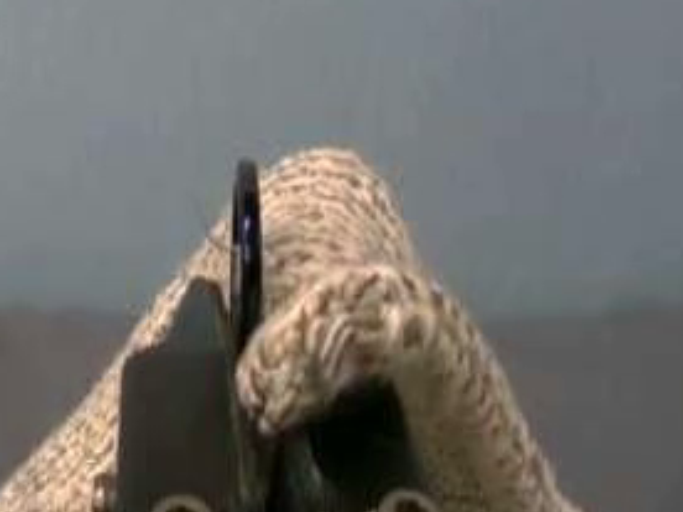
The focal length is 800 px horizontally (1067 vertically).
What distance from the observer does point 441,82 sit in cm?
54.3

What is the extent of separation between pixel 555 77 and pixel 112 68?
0.918 feet

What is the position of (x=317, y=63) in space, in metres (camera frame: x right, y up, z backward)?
(-0.018, 0.092, -0.533)

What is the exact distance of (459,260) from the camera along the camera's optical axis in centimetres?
57.9

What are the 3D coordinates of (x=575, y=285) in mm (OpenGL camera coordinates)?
(152, -16, -591)

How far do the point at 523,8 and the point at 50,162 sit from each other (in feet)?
1.023

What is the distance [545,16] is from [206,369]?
1.512ft

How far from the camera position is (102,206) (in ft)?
1.797

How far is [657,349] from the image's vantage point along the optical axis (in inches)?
20.49

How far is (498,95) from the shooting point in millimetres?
549

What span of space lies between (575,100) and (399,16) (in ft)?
0.385

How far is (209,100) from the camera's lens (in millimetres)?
534

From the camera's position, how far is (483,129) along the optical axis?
21.82 inches

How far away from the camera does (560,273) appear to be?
1.925 ft

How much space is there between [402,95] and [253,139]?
0.097 metres

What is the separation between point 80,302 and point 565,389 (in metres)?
0.322

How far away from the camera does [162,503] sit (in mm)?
92

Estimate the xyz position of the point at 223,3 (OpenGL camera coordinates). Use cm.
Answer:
(-7.6, 12.0, -51.7)
